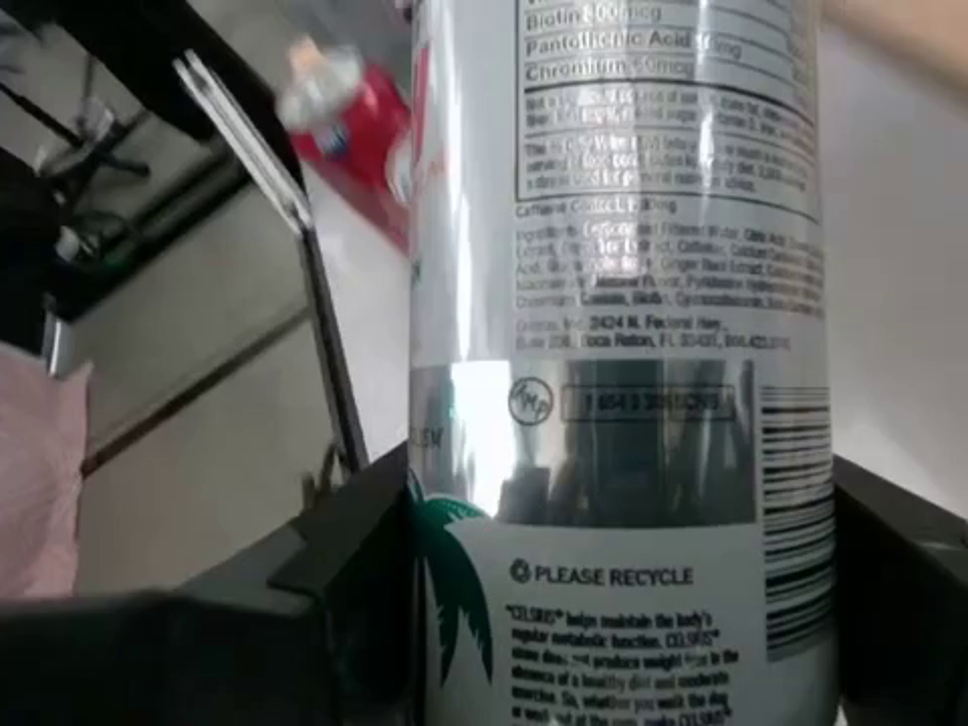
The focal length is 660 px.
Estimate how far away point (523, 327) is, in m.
0.070
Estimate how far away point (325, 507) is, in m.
0.075
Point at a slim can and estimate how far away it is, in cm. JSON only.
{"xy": [622, 482], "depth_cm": 6.7}
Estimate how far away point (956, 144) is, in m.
0.299
